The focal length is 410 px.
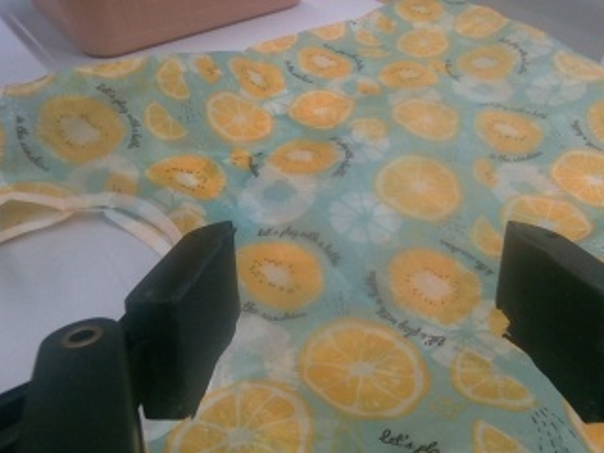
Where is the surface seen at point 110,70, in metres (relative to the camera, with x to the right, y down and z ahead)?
(-0.123, -0.101, 0.273)

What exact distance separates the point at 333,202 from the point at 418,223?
50mm

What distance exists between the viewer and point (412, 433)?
14.0 centimetres

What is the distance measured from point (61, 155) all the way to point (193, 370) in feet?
0.74

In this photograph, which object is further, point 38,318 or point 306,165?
point 306,165

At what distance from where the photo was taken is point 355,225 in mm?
227

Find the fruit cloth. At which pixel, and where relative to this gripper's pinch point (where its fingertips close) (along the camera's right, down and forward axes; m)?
(423, 178), offset (0.058, -0.036, 0.137)

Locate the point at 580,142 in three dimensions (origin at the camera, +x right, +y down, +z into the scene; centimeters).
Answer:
(18.8, -5.7, 26.3)

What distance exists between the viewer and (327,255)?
0.21m

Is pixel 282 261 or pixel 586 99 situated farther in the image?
pixel 586 99

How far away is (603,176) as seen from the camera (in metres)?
0.24

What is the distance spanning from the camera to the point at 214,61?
314 millimetres

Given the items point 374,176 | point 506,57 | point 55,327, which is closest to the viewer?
point 55,327

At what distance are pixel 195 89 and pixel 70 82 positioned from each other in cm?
7.4

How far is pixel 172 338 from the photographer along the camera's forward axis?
0.227 feet

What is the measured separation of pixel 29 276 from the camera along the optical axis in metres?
0.21

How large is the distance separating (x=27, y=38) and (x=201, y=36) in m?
0.16

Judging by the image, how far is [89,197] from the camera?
0.24 m
